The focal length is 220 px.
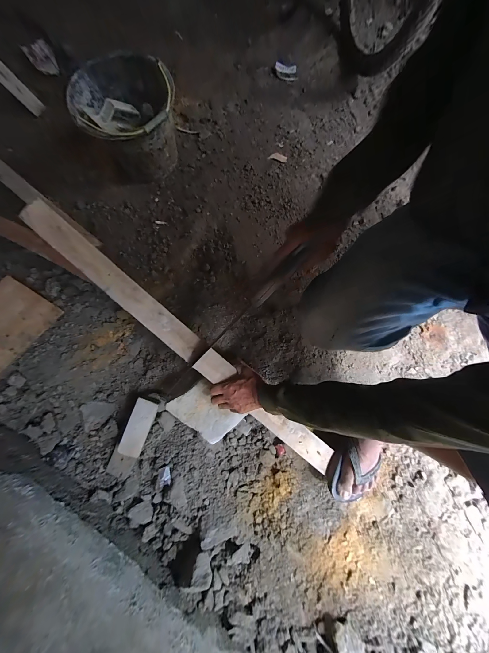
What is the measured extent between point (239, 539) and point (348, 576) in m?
0.269

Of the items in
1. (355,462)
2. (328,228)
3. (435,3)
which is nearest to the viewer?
(328,228)

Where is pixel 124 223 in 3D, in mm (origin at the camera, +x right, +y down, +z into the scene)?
(-392, -337, 734)

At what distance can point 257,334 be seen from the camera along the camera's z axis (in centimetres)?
64.8

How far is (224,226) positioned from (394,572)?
104.2cm

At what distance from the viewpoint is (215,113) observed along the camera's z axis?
0.824 metres

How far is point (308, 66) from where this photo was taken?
2.881 feet

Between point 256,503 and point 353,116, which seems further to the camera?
point 353,116

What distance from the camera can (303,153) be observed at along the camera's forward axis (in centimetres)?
79.2

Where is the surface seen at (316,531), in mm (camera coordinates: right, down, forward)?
(175, 500, 548)

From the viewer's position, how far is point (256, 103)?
0.827 meters

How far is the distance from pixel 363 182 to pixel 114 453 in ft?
2.739

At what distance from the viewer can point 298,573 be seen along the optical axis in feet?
1.768

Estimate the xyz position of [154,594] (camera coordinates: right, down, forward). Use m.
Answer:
(-0.186, 0.555, 0.465)

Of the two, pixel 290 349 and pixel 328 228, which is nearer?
pixel 328 228

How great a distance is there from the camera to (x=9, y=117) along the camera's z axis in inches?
32.60

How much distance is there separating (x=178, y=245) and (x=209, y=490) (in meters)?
0.706

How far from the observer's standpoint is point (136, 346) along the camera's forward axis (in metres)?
0.664

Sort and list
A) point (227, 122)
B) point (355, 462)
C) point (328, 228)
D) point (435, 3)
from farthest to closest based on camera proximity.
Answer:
point (227, 122), point (435, 3), point (355, 462), point (328, 228)

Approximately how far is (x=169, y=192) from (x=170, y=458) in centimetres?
81.9

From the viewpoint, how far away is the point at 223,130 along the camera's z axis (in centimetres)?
80.8

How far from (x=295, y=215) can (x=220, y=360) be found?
1.788ft

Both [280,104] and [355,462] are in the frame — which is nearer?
[355,462]
